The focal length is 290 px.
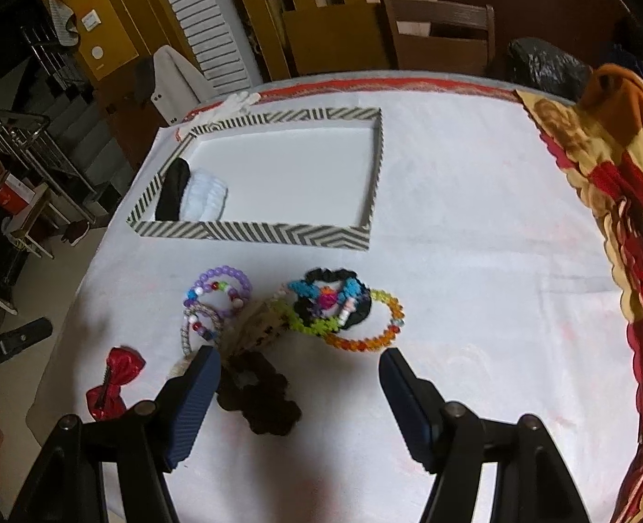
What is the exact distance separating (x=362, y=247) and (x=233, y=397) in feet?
0.590

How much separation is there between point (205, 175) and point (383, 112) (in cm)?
30.0

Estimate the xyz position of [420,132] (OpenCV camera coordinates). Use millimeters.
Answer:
(149, -192, 375)

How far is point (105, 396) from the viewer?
21.3cm

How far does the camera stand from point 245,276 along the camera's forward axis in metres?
0.281

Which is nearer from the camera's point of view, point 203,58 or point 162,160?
point 162,160

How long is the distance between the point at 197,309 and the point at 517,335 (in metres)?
0.303

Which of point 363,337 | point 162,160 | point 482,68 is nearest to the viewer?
point 363,337

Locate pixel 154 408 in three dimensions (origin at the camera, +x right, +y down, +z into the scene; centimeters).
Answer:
(-5.0, 4.4, 6.6)

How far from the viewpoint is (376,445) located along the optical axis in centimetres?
18.3

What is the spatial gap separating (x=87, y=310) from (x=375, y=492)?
16.71 inches

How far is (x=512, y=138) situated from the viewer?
0.347 m

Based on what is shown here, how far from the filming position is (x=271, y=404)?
0.640 feet

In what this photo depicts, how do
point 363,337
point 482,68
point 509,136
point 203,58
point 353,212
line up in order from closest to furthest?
point 363,337 < point 353,212 < point 509,136 < point 482,68 < point 203,58

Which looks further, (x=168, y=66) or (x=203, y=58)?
(x=203, y=58)

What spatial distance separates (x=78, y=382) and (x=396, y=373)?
395 millimetres

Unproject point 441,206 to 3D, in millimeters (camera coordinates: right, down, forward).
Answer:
(135, -62, 294)

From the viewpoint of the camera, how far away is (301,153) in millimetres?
378

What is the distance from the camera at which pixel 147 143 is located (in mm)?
967

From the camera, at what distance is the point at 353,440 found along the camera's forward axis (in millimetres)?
188

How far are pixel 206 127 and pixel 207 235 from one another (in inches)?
9.77

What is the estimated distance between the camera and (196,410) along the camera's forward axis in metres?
0.079

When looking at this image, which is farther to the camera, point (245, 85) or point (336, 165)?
point (245, 85)
